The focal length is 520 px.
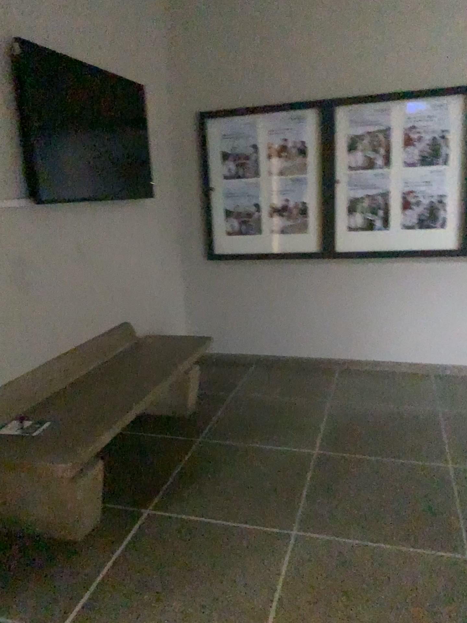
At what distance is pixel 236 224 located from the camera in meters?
4.11

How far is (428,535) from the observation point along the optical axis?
6.93ft

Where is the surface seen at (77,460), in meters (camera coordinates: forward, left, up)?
(2.01, 0.60, -0.60)

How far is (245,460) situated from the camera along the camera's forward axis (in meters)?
2.77

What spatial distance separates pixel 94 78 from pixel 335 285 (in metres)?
2.22

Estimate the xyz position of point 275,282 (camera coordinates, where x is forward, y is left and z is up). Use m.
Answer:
(4.13, -0.34, 0.18)

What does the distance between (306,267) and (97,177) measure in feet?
5.90

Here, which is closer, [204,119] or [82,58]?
[82,58]

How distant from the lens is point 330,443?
291cm

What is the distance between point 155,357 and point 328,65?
7.77 ft

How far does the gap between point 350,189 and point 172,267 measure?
1.48m

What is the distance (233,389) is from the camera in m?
3.74

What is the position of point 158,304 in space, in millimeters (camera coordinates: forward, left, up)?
(3896, 560, 3)

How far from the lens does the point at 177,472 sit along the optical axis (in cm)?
267

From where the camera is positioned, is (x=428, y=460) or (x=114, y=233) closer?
(x=428, y=460)

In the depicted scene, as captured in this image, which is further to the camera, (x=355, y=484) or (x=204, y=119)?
(x=204, y=119)

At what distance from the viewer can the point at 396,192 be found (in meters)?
3.69

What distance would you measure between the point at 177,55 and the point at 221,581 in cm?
354

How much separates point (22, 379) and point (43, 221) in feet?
2.59

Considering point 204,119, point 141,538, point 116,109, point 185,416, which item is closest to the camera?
point 141,538

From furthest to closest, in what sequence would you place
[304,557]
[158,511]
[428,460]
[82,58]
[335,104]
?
[335,104]
[82,58]
[428,460]
[158,511]
[304,557]

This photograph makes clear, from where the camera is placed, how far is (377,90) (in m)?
3.59

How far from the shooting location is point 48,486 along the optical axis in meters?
2.19
